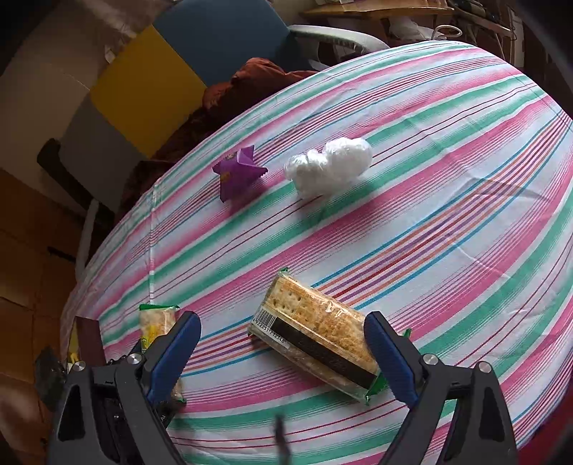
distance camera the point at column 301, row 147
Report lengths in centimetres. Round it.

Roughly 22cm.

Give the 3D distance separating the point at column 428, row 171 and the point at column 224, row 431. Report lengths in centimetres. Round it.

Estimated: 29cm.

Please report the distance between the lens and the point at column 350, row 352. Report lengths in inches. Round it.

5in.

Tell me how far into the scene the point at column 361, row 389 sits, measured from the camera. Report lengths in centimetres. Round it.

Depth: 10cm.

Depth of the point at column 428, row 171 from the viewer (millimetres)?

Somewhere near 151mm.

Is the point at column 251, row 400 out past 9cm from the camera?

Yes

